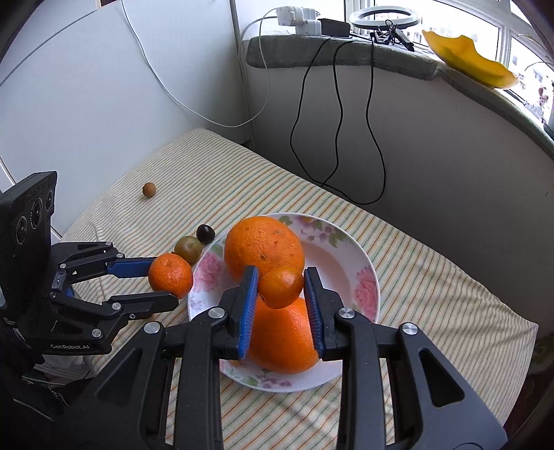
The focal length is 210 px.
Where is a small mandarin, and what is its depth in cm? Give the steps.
Location: (280, 287)
Edge pixels: (278, 267), (283, 308)
Size in pixels = sqrt((283 - 278)^2 + (308 - 267)^2) = 41 px
Real size ≈ 2.4 cm
Distance = focal length * real size / size in pixels = 210 * 2.4 / 41 = 12.3 cm
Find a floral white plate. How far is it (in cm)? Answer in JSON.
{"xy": [350, 249], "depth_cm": 20.3}
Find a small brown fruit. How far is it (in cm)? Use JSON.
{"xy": [149, 189], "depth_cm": 31.7}
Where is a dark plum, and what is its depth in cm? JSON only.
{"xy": [205, 233], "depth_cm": 24.8}
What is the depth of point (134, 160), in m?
0.397
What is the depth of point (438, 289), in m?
0.183
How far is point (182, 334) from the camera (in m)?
0.070
